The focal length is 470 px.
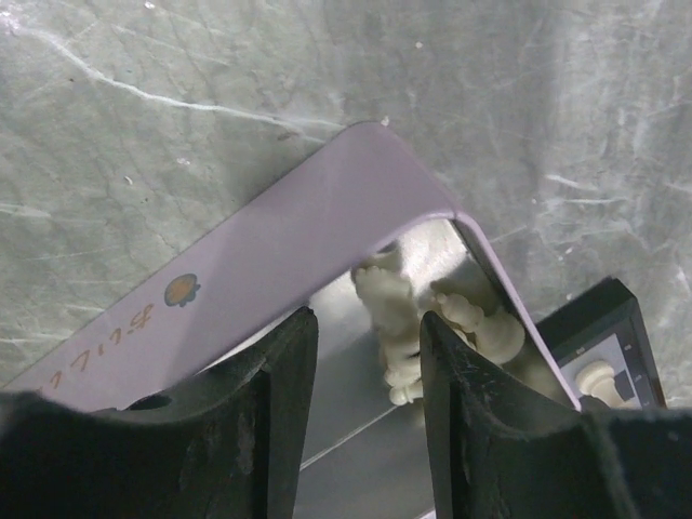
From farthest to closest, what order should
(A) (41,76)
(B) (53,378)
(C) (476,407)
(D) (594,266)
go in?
1. (D) (594,266)
2. (B) (53,378)
3. (A) (41,76)
4. (C) (476,407)

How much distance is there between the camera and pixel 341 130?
5.05 inches

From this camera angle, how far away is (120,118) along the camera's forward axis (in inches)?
4.49

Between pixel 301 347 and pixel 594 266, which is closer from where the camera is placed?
pixel 301 347

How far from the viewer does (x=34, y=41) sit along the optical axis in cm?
10.2

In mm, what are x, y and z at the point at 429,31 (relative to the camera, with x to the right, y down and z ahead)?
(22, -58, 118)

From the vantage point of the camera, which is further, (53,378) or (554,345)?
(554,345)

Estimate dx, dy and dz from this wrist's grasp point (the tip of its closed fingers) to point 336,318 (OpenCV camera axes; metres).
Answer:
(-0.010, 0.002, 0.014)

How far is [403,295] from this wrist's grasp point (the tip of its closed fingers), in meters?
0.015

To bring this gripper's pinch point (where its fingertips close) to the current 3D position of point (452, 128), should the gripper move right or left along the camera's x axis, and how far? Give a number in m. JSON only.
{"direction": "right", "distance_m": 0.025}

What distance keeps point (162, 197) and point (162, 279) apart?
0.076 ft

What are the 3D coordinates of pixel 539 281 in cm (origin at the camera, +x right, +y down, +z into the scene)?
(7.8, 0.9, 18.3)

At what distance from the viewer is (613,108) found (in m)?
0.144

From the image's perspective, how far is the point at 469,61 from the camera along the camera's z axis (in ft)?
0.410

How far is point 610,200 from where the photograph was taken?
16.7 cm

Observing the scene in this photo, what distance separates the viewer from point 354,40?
0.379ft

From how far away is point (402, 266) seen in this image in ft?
0.509

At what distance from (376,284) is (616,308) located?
0.107 meters

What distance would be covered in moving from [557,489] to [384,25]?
4.28 inches

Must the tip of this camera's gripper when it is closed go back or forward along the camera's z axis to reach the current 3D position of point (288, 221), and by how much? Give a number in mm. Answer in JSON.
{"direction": "back", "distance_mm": 35}

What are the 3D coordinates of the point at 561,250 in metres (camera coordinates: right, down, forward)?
(0.085, -0.004, 0.176)

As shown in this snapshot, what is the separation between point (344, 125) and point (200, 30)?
1.60 inches

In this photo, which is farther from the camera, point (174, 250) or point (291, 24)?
point (174, 250)

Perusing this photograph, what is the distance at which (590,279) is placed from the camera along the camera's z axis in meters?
0.191

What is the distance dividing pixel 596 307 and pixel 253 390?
15.7 centimetres

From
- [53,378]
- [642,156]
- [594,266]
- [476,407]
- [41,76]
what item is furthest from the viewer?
[594,266]
